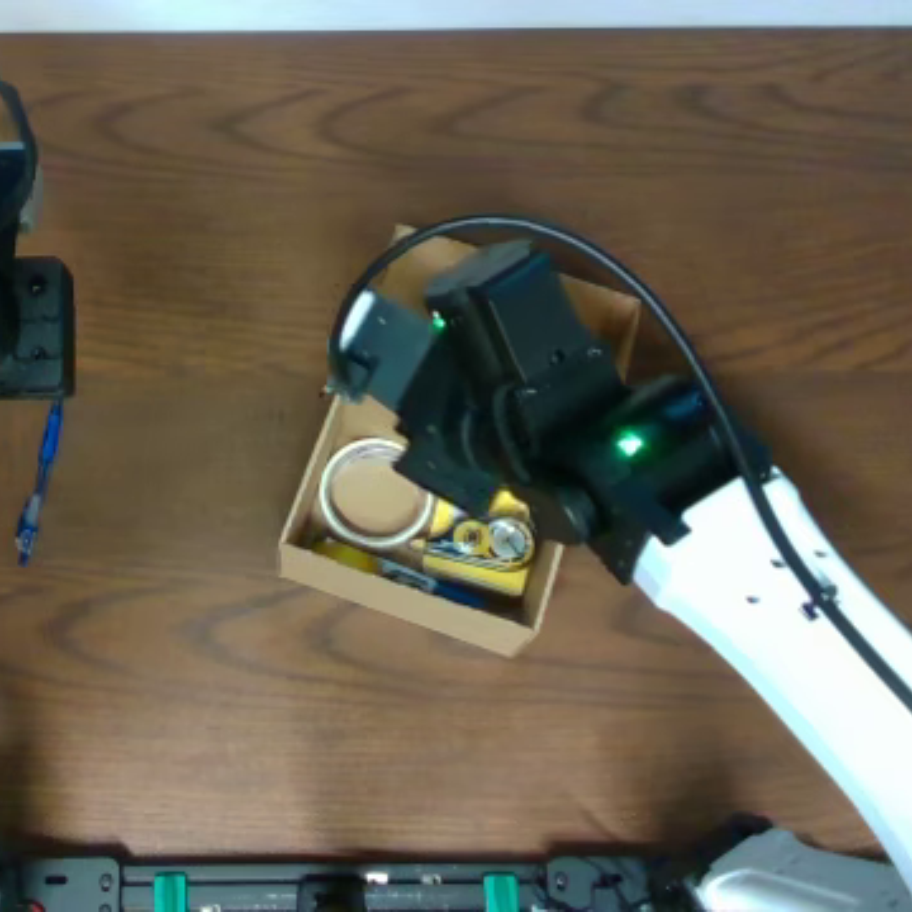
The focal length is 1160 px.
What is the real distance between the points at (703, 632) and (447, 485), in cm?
20.0
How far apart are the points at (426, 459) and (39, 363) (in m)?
0.224
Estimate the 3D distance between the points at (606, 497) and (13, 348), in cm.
28.6
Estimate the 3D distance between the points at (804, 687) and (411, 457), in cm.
26.0
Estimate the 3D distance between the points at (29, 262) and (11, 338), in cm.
4.0
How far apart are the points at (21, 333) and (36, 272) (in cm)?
3.1
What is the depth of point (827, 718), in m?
0.436
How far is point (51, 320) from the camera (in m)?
0.561
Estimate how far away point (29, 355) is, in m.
0.561
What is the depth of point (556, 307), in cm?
52.2
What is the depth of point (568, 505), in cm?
48.9
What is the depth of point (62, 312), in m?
0.561
